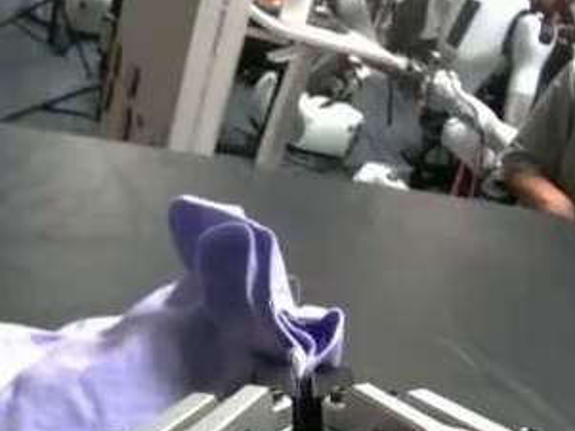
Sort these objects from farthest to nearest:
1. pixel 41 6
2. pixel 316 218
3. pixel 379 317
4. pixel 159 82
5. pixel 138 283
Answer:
pixel 41 6, pixel 159 82, pixel 316 218, pixel 379 317, pixel 138 283

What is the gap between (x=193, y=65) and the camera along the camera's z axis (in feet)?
4.352

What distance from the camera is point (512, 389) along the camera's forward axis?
1.591 feet

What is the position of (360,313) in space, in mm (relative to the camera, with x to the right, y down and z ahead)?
(58, 79, 506)

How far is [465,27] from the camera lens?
2.070m

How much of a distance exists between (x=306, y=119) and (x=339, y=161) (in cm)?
33.9

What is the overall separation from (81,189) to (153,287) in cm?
13.3

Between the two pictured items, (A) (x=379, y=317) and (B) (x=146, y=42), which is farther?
(B) (x=146, y=42)

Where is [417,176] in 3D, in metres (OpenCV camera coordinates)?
(0.502, -0.151, 2.449)

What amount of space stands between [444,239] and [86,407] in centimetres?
48.4

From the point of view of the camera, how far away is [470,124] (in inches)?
77.10

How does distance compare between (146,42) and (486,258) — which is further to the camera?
(146,42)

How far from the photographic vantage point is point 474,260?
673 mm

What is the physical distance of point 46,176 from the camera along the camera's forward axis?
0.525m

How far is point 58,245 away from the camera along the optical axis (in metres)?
0.448

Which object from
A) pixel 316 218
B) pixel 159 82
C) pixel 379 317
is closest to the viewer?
pixel 379 317

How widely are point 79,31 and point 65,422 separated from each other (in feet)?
11.810

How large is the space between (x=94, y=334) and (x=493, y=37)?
6.387 feet

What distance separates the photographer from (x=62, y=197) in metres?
0.504

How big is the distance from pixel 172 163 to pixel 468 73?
1.674 metres

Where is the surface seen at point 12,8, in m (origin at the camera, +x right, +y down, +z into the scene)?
(-1.628, -1.222, 3.679)

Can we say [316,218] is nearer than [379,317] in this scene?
No

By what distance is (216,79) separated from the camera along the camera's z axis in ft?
4.472
